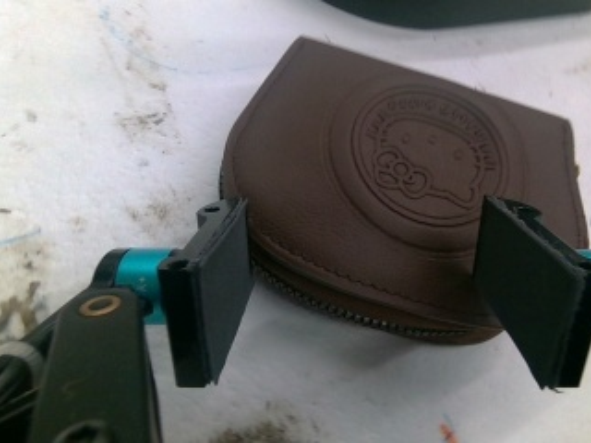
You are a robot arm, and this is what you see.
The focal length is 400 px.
**Question:** Give me the depth of pixel x=196, y=187.
Options: 2.3 inches | 3.5 inches | 1.6 inches | 5.2 inches
**Answer:** 5.2 inches

**Question:** Between pixel x=303, y=311 and pixel x=337, y=281, what's the distance?
Options: 1.1 inches | 0.6 inches
**Answer:** 0.6 inches

**Question:** How far does the camera sit from pixel x=250, y=392?
Options: 2.2 inches | 7.6 inches | 4.1 inches
**Answer:** 4.1 inches

**Question:** What's the z-distance of pixel x=15, y=220 from the camera?
Options: 3.3 inches | 4.6 inches
**Answer:** 4.6 inches

